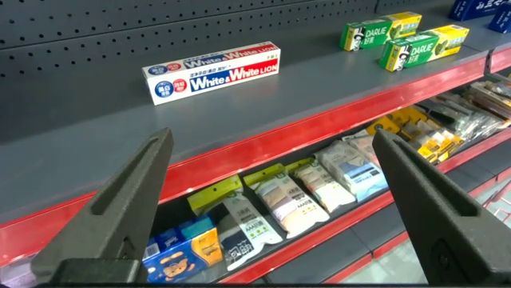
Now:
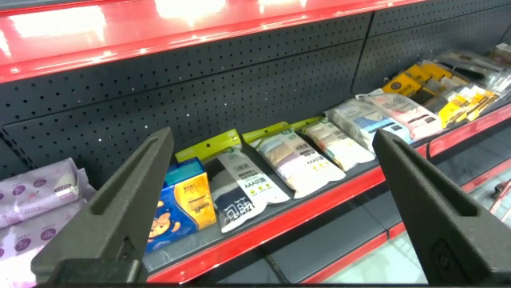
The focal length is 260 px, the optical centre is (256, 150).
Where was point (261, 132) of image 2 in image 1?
[259, 174]
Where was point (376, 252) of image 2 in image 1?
[362, 270]
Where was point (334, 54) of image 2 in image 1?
hidden
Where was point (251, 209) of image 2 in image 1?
[251, 250]
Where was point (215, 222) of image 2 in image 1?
[221, 259]
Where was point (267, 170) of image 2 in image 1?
[264, 213]
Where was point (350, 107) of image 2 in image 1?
[336, 151]
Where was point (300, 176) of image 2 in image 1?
[292, 218]
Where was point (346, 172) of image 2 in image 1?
[330, 213]
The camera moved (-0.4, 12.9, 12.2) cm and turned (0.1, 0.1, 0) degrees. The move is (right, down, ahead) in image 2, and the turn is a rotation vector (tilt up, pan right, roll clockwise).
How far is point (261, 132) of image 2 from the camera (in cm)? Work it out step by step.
In image 1: (259, 174)
Lens distortion: small
Corrected for the turn = (259, 174) rotated by (-0.1, -0.1, 0) degrees = (259, 174)
Shift in y = 174 − 132 = 42 px
Pixels from centre = 174 − 150 = 24 px
Depth = (focal length × move down − pixels from centre × move ahead) ÷ shift = (260 × 12.9 − 24 × 12.2) ÷ 42 = (3354 − 292.8) ÷ 42 = 3061.2 ÷ 42 = 72.9 cm
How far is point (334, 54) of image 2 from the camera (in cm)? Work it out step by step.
In image 1: hidden, so can't triangulate
Estimated depth ≈ 71.9 cm
